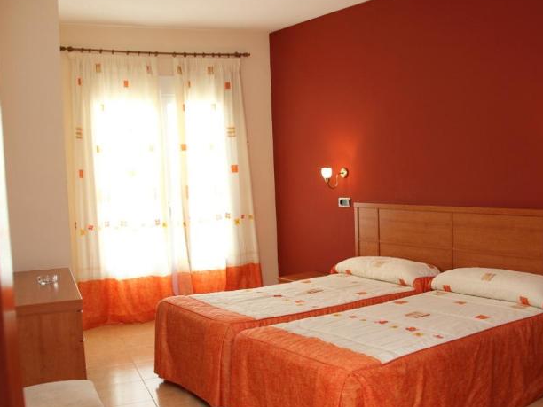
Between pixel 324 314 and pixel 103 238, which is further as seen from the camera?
pixel 103 238

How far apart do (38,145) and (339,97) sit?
8.31ft

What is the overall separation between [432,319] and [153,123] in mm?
3539

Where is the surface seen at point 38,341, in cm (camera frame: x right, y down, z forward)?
(-121, 73, 340)

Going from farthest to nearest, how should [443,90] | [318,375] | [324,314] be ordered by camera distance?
[443,90], [324,314], [318,375]

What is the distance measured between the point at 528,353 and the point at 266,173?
369 cm

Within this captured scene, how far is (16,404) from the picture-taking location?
71cm

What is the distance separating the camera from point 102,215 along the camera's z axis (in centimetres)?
587

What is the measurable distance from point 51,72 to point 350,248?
2801 millimetres

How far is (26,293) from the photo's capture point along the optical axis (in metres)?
3.63

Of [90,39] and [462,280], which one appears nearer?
[462,280]

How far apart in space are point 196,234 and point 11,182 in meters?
2.04

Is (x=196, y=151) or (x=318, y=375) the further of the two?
(x=196, y=151)

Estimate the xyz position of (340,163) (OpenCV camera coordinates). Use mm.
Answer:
(625, -361, 5689)

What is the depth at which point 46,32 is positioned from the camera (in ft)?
14.7

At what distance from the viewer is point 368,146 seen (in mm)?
5361

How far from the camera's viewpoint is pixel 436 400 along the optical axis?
116 inches

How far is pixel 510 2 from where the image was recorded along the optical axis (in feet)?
13.3

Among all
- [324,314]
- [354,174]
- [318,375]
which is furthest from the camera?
[354,174]

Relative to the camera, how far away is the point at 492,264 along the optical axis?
4188mm

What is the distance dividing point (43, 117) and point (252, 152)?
2.41m

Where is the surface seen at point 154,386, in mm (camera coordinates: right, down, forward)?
(-773, 1220, 4258)

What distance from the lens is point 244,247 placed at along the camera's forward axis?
6.37 metres
